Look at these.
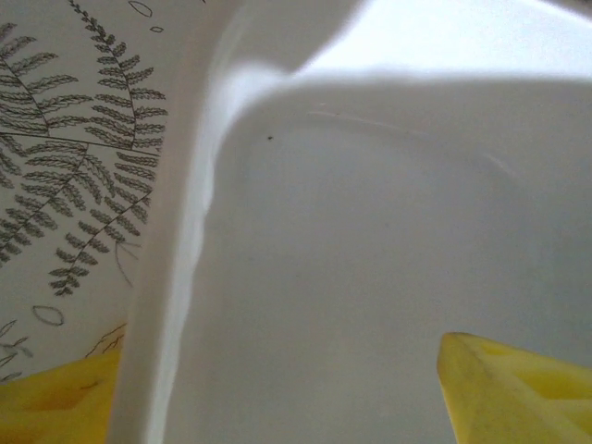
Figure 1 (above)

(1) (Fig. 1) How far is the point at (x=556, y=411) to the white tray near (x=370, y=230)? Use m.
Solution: 0.09 meters
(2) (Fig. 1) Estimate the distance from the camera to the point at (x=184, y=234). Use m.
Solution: 0.12 meters
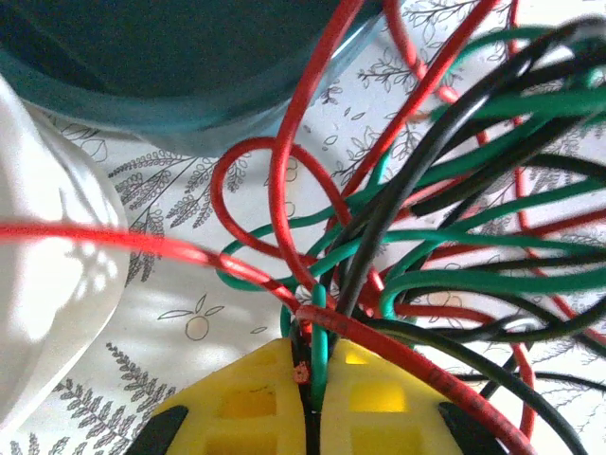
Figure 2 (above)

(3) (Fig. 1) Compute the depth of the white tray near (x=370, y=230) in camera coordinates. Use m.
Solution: 0.15 meters
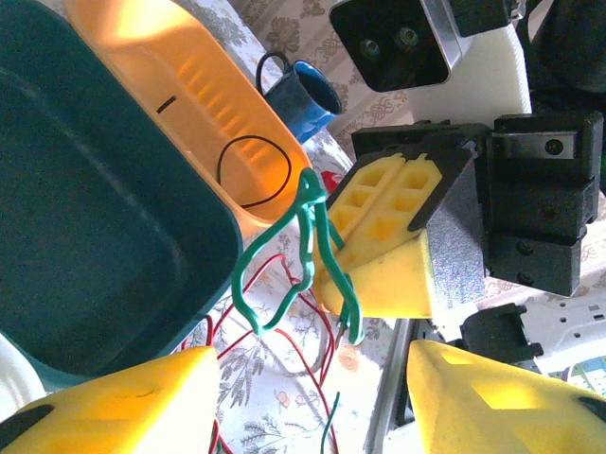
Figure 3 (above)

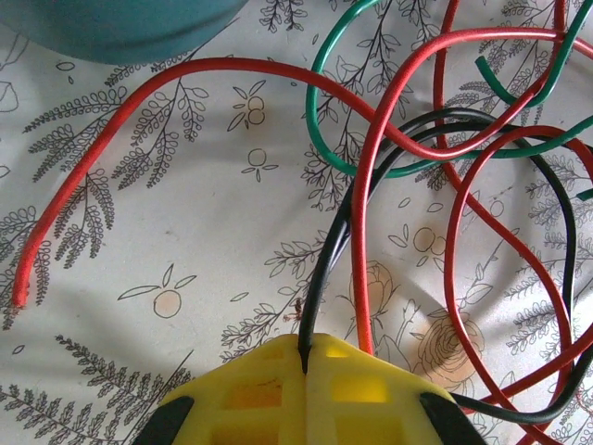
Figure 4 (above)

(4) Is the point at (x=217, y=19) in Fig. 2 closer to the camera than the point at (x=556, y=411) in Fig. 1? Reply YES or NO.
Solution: NO
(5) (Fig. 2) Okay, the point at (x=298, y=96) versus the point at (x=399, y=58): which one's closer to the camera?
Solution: The point at (x=298, y=96)
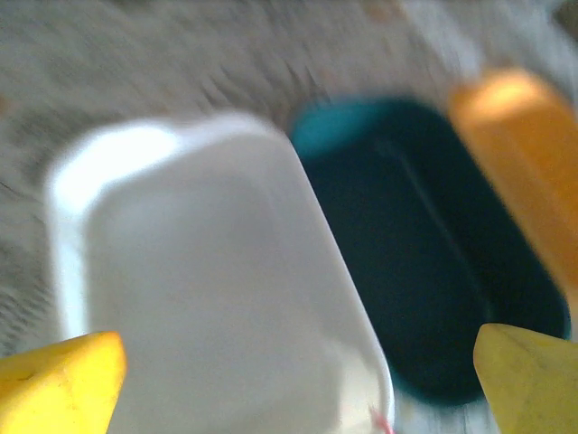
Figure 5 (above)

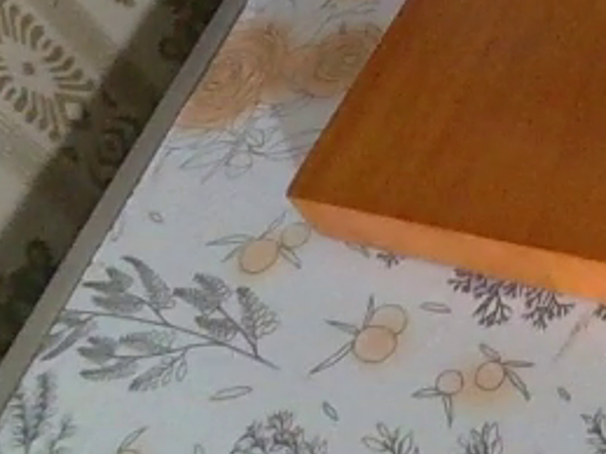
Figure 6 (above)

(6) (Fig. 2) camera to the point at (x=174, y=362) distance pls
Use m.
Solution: 0.13 meters
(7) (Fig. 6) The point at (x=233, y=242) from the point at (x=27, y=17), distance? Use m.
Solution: 0.15 meters
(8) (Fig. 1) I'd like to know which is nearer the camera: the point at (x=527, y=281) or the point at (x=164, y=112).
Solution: The point at (x=164, y=112)
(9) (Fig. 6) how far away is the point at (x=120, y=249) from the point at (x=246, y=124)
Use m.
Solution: 0.05 meters
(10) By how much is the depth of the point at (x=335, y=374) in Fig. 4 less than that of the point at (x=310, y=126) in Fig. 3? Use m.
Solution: 0.41 meters
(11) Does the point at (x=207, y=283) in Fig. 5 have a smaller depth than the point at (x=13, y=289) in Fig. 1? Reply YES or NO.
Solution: NO
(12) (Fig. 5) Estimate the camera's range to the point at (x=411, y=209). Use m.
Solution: 0.34 meters
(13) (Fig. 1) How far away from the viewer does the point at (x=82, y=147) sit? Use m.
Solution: 0.12 meters
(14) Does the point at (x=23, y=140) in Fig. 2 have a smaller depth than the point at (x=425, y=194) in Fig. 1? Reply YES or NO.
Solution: YES
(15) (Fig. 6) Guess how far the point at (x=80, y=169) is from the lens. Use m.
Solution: 0.37 meters
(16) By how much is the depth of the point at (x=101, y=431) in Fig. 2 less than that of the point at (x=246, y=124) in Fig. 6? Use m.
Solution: 0.15 meters
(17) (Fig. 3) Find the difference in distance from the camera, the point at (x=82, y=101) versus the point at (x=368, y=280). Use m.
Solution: 0.15 meters
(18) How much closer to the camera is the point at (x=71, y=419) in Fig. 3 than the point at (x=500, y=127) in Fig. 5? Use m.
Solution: 0.36 meters
